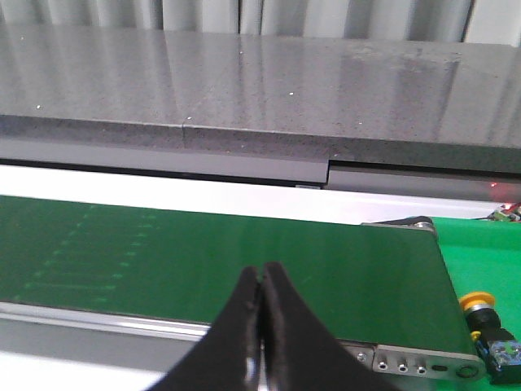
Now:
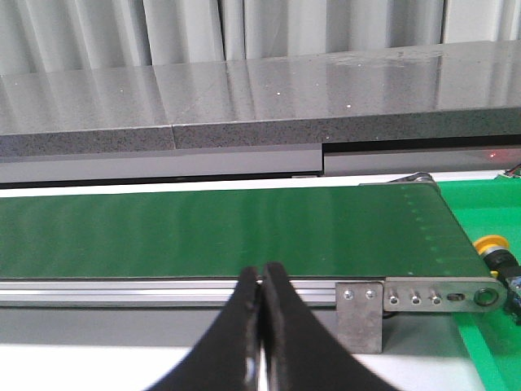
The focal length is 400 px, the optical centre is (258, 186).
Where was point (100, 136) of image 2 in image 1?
[110, 127]
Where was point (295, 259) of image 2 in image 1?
hidden
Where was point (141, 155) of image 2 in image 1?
[149, 148]
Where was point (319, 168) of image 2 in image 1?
[323, 180]
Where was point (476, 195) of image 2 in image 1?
[472, 236]
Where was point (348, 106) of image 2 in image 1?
[360, 123]
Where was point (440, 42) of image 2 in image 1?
[461, 40]
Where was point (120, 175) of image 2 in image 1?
[126, 164]
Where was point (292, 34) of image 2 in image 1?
[311, 13]
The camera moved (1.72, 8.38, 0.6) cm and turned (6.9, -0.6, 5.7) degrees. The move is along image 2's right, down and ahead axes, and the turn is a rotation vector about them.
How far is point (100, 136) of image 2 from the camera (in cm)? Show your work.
Match in image 1: (110, 127)
Lens distortion: small
Without the rotation = (110, 127) rotated by (-6.9, 0.6, -5.7) degrees = (113, 190)
Disparity in y = 190 − 136 = 54 px
Pixels from centre = 190 − 186 = 4 px
Depth = (focal length × move down − pixels from centre × move ahead) ÷ disparity = (400 × 8.38 − 4 × 0.6) ÷ 54 = (3352 − 2.4) ÷ 54 = 3349.6 ÷ 54 = 62.0 cm
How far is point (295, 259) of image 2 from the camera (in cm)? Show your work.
Match in image 1: hidden, so can't triangulate
Depth by eye ≈ 32.1 cm
